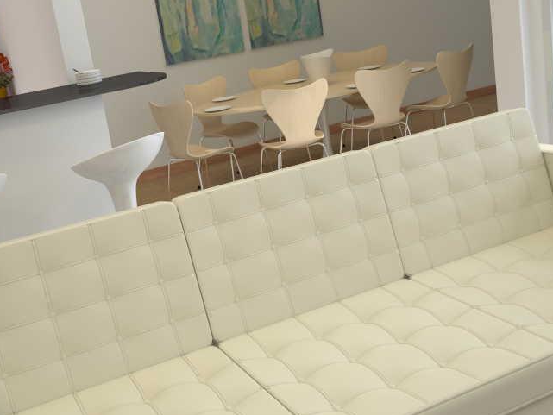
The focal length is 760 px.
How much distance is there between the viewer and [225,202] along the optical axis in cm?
260

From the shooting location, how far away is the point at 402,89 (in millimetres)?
5760

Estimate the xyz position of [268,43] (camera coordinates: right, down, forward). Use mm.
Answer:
(-78, -1625, 7541)

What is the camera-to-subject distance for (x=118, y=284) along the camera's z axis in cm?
242

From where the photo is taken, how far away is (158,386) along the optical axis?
232 cm

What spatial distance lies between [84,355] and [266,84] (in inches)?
192

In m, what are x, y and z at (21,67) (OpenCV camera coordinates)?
(-1.89, -1.04, 5.53)

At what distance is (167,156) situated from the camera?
286 inches

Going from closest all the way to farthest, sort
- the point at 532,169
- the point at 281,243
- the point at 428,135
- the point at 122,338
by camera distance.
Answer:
the point at 122,338 < the point at 281,243 < the point at 428,135 < the point at 532,169

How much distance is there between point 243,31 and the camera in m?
7.41

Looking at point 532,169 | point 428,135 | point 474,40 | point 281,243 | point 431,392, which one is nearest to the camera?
point 431,392

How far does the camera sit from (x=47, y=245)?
2.34 m

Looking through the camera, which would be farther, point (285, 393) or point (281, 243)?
point (281, 243)

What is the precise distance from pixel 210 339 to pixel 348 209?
693 millimetres

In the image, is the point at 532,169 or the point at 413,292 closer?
the point at 413,292

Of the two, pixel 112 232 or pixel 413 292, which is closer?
pixel 112 232

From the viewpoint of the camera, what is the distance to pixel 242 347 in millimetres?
2492

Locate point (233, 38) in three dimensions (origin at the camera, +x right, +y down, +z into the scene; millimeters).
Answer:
(-419, -1640, 7355)

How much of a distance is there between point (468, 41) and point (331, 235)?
6580mm

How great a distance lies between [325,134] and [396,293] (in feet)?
12.6

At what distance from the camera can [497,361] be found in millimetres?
2214

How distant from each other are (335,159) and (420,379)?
0.92 m

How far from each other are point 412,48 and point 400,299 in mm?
6125
